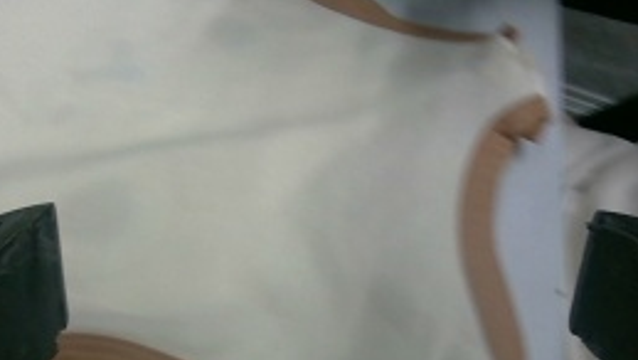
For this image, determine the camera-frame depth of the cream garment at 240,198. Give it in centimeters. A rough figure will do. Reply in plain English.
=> The distance between the lens and the cream garment at 240,198 is 18 cm.
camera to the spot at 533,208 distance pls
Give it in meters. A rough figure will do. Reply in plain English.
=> Relative to the camera, the spot at 533,208 sits at a depth of 0.21 m.
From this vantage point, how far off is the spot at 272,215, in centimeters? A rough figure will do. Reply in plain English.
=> The distance between the lens and the spot at 272,215 is 18 cm.
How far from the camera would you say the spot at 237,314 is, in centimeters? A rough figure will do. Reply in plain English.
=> Measured from the camera, the spot at 237,314 is 16 cm away.
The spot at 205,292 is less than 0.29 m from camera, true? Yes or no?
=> Yes.
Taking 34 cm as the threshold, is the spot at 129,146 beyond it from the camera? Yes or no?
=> No.
